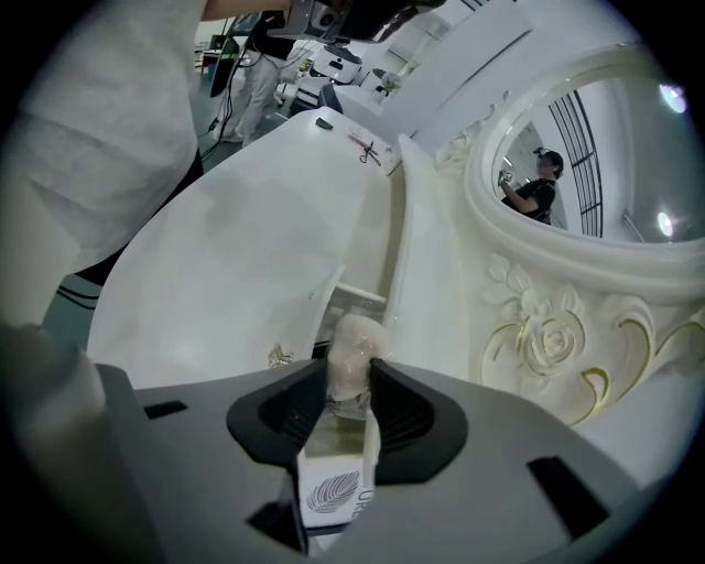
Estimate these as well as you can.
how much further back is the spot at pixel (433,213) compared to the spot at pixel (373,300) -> Around 9.9 cm deeper.
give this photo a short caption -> gripper at a white vanity with an ornate mirror
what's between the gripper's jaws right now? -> a pale pinkish, rounded lump
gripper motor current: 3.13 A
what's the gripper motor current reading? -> 3.13 A
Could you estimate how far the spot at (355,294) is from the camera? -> Somewhere near 15.5 cm.
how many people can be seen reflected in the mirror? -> there's one person in the mirror.
